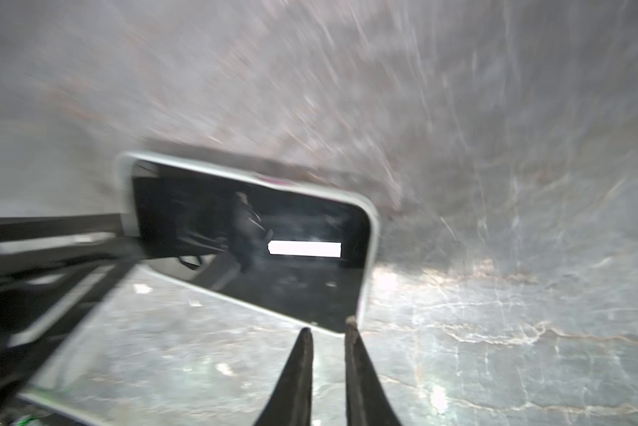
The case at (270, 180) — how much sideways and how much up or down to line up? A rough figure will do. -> In its own frame, the gripper should go toward the case at (270, 180) by 0.03 m to the left and 0.04 m up.
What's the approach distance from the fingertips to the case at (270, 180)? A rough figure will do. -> In the gripper's forward direction, the gap from the tips to the case at (270, 180) measures 0.06 m.
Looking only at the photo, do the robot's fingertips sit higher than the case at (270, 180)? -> No.
